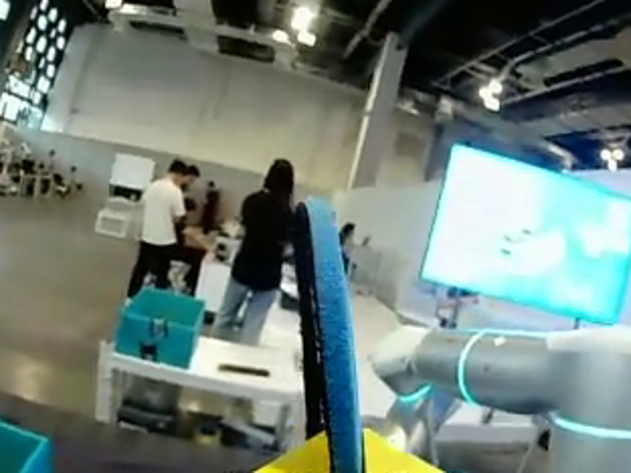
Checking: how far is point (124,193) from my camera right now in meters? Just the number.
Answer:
7.16
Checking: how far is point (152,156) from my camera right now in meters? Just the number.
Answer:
7.54
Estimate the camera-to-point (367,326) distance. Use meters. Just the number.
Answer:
4.90
